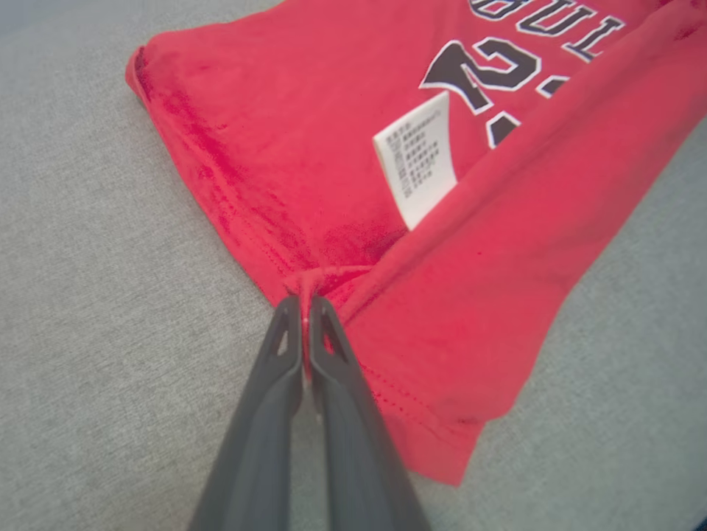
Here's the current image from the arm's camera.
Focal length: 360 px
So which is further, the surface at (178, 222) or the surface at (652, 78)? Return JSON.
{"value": "surface at (652, 78)"}
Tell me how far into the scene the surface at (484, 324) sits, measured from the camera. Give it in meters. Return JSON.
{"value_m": 0.151}
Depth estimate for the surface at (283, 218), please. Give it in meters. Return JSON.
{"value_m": 0.159}
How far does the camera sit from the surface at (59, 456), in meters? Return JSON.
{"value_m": 0.115}
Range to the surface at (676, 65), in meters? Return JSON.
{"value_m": 0.230}
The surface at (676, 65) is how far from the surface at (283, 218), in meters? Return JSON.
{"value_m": 0.254}
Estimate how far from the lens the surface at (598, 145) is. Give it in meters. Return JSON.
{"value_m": 0.194}
